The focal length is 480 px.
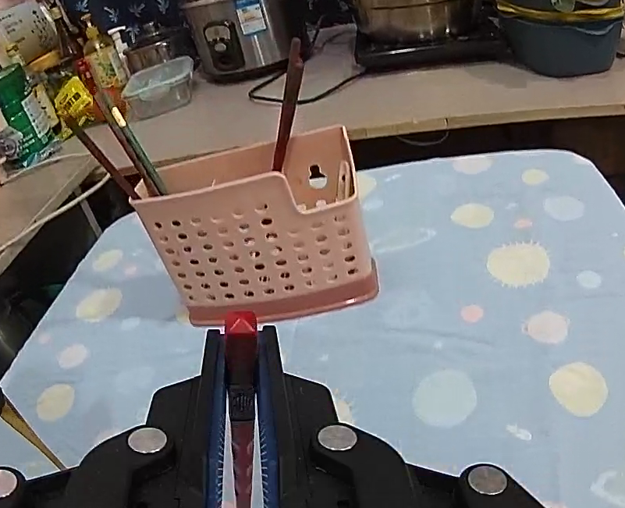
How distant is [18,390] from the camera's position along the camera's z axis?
16.75 inches

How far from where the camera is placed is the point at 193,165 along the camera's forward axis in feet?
1.391

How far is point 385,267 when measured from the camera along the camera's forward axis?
0.466 metres

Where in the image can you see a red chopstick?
(242, 327)

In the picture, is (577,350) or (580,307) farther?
(580,307)

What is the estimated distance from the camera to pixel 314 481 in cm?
7.7

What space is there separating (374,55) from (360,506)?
2.712ft

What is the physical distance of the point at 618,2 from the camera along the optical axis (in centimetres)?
57.4

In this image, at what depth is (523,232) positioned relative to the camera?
457mm

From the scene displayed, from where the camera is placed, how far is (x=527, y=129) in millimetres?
640

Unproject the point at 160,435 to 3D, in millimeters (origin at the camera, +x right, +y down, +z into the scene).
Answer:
(-26, 33, 79)

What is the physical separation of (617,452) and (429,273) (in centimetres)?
24.0

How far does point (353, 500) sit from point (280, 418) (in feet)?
0.083

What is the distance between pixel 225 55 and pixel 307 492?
0.944 metres

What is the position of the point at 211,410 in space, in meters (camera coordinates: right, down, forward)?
(-0.019, 0.031, 0.090)

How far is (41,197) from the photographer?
64.9 cm

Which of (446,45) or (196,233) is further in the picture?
(446,45)
